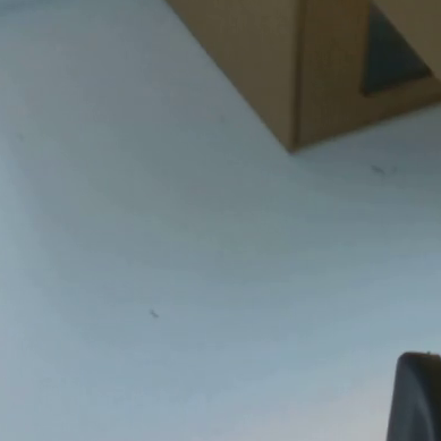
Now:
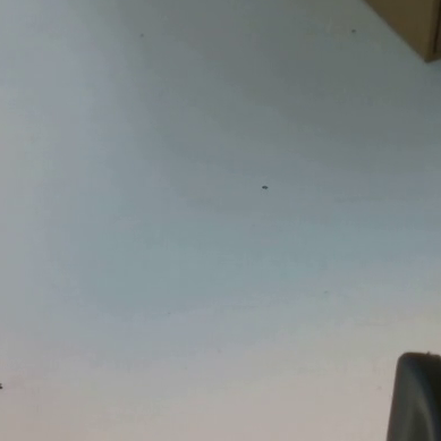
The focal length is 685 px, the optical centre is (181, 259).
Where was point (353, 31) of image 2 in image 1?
[222, 113]
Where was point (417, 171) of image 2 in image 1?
[290, 284]
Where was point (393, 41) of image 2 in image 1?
[260, 124]
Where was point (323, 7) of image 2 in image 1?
[192, 83]
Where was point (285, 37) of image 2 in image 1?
[159, 125]
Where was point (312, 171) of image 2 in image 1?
[197, 292]
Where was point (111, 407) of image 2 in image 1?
out of view
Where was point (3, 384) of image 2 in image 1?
out of view
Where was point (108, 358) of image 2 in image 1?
out of view
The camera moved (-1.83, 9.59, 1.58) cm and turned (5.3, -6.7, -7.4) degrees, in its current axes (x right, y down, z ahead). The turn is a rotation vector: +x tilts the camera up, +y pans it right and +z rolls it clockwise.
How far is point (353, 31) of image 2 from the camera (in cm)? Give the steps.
Same point in image 1: (222, 113)
Lens distortion: small
Without the rotation = (222, 113) rotated by (-5.3, 6.7, 7.4) degrees = (316, 188)
Disparity in y = 188 − 31 = 157 px
Pixels from centre = 188 − 259 = -71 px
Depth = (focal length × move down − pixels from centre × move ahead) ÷ disparity = (685 × 9.59 − (-71) × 1.58) ÷ 157 = (6569.15 − (-112.18)) ÷ 157 = 6681.33 ÷ 157 = 42.6 cm
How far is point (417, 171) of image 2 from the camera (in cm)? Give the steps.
Same point in image 1: (290, 284)
Lens distortion: small
Without the rotation = (290, 284) rotated by (-5.3, 6.7, 7.4) degrees = (367, 369)
Disparity in y = 369 − 171 = 198 px
Pixels from centre = 369 − 259 = 110 px
Depth = (focal length × move down − pixels from centre × move ahead) ÷ disparity = (685 × 9.59 − 110 × 1.58) ÷ 198 = (6569.15 − 173.8) ÷ 198 = 6395.35 ÷ 198 = 32.3 cm
